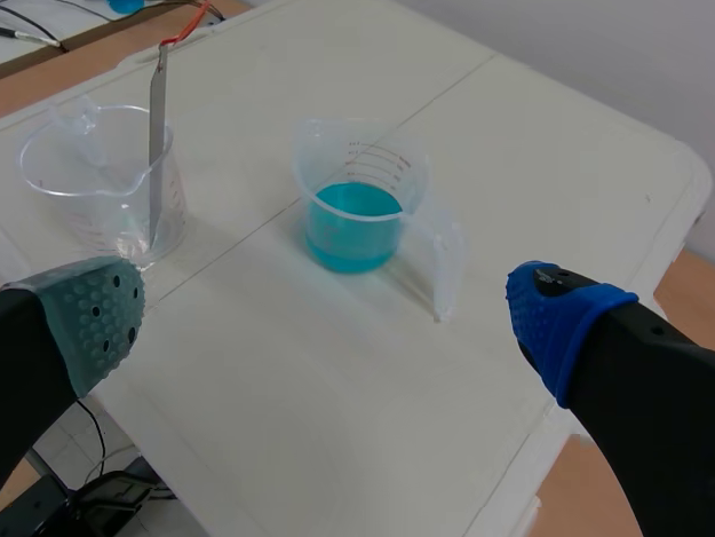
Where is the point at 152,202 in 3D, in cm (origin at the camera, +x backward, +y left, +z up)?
(-30.3, 13.8, 4.5)

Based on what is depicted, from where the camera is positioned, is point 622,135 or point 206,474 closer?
point 206,474

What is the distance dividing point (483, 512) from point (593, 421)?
0.738 ft

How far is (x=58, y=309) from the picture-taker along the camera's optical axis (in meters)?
0.084

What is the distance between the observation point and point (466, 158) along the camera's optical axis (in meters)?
0.440

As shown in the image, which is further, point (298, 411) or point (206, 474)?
point (298, 411)

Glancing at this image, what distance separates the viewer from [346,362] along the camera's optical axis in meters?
0.319

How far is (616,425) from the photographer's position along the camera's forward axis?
79mm

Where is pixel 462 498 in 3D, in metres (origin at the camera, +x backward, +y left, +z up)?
(-0.275, -0.065, -0.143)

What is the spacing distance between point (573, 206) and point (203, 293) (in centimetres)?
33.7

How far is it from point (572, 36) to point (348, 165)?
1.521 ft

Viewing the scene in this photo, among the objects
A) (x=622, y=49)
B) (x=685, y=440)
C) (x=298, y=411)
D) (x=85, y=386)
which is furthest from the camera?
(x=622, y=49)

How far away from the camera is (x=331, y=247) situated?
0.332 m

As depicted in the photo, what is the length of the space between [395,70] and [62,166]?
35.7 centimetres

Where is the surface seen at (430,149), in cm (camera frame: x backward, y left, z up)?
(-44.4, -7.3, 11.9)

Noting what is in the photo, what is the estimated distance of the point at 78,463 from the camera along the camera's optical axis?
0.467m

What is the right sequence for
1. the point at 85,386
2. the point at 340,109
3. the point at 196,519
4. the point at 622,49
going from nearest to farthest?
the point at 85,386 < the point at 196,519 < the point at 340,109 < the point at 622,49

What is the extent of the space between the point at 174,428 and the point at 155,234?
13.7 cm

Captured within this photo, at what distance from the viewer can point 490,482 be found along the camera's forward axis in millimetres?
281

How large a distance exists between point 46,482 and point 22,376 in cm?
46.9

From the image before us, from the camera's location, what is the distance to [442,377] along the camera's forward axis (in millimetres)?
318

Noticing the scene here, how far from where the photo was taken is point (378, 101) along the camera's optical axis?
48.0cm

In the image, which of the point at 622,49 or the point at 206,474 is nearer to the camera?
the point at 206,474
